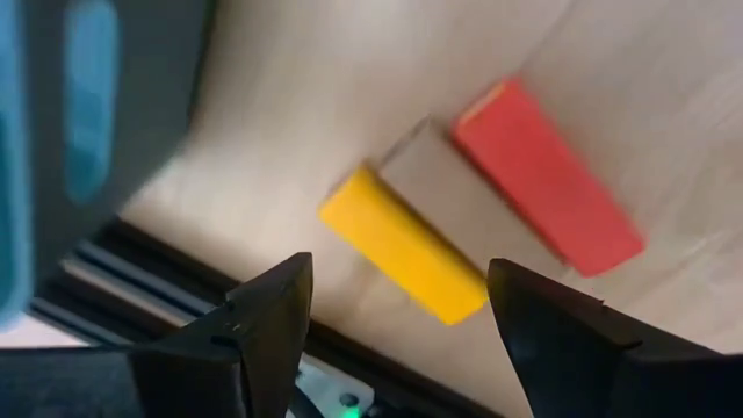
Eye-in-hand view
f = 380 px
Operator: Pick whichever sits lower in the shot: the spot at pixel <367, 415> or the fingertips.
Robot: The spot at pixel <367, 415>
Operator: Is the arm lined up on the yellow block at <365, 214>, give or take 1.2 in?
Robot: Yep
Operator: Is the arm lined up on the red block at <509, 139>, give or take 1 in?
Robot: Nope
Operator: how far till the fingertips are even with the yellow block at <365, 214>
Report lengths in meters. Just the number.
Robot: 0.037
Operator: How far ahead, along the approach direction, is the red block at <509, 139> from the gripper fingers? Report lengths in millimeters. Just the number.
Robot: 25
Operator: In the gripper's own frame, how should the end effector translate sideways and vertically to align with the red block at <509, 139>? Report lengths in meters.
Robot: right 0.033, up 0.036
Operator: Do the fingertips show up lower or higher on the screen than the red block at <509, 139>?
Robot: Lower
